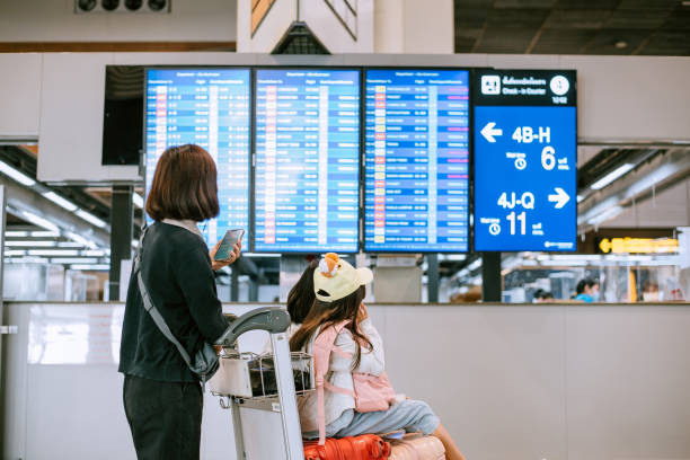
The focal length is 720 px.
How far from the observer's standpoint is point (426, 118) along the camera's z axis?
16.7 ft

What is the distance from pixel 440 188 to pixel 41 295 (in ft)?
12.3

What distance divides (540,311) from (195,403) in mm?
3196

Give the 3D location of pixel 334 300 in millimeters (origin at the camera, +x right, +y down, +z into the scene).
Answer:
(-41, 269, 2744)

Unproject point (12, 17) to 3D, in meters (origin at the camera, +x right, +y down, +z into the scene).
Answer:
(-3.52, -2.26, 7.64)

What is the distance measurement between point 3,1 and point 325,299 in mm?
6636

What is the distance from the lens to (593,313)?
487cm

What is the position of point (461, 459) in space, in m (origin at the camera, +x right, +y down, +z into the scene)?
(0.51, 1.00, 3.13)

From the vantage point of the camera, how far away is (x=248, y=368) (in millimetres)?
2191

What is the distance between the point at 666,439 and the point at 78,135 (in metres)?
4.65

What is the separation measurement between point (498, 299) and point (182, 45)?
4.49m

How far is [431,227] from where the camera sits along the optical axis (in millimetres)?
5000

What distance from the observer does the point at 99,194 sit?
6301mm

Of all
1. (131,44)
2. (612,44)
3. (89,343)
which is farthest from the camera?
(612,44)

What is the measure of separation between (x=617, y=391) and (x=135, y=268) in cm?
365

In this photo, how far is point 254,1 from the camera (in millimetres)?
5566

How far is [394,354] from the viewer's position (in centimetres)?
479

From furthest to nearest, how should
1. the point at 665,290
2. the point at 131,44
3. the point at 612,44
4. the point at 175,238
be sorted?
the point at 612,44 > the point at 131,44 > the point at 665,290 > the point at 175,238

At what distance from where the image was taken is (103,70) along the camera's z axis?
540cm

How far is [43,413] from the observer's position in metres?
4.73

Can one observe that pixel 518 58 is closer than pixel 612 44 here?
Yes

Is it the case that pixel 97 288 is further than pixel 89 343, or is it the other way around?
pixel 97 288
